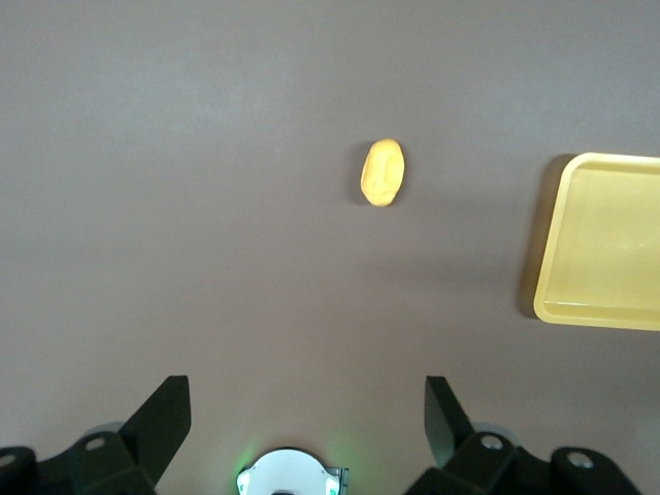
From the tray at pixel [608, 242], how far is the potato at pixel [382, 171]? Answer: 37.3 cm
Checking: how far is the point at [540, 437] from the point at [27, 127]? Answer: 96.8 cm
The potato at pixel [382, 171] vs the point at [591, 421]: is the first one farther from the camera? (yes/no) Answer: no
The point at [27, 127] is how far from the camera? Answer: 58.5 cm
